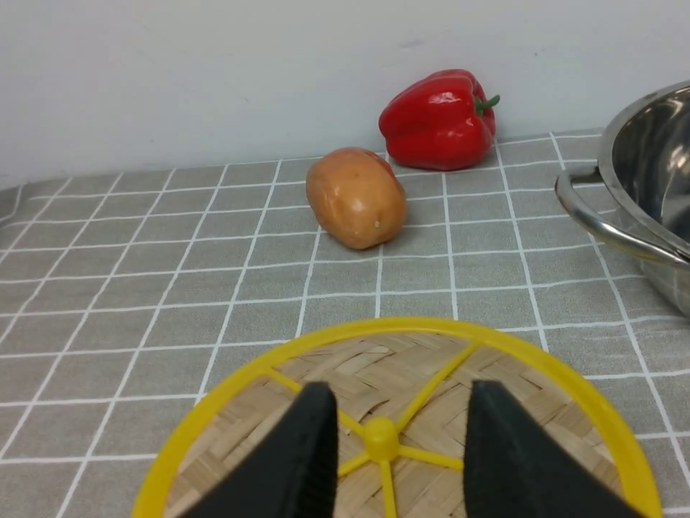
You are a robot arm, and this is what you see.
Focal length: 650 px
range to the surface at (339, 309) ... 0.395 metres.
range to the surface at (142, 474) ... 0.314 metres.
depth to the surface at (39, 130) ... 0.591 metres.
